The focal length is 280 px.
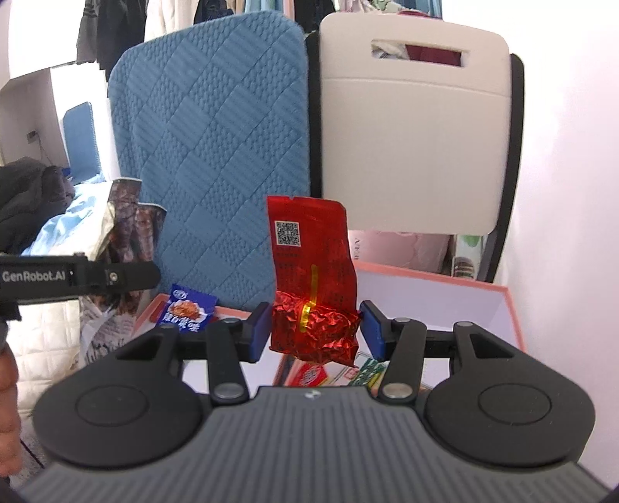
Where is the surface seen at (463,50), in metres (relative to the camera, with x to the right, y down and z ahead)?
(0.205, -0.264, 0.284)

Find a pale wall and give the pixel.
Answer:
[573, 155]

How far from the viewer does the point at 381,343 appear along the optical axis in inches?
3.73

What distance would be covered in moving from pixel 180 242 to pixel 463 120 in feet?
1.618

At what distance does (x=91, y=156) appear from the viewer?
1351mm

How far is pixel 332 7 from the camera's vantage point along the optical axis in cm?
87.9

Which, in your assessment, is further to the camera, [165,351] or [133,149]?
[133,149]

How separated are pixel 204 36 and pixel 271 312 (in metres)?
0.379

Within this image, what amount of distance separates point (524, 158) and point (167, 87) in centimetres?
76.5

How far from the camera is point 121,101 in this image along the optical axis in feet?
1.158

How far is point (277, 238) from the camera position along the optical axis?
5.09 inches

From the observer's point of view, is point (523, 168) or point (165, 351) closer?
point (165, 351)

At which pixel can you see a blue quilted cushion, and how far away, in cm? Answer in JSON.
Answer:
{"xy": [217, 155], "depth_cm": 37.7}

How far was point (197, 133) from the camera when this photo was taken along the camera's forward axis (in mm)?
364

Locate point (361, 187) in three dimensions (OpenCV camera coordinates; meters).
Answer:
(0.068, -0.081, 0.400)

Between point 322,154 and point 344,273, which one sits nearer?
point 344,273

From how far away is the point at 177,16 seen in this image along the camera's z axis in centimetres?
74.2

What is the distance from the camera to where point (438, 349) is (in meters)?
0.085

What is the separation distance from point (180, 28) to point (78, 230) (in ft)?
2.853
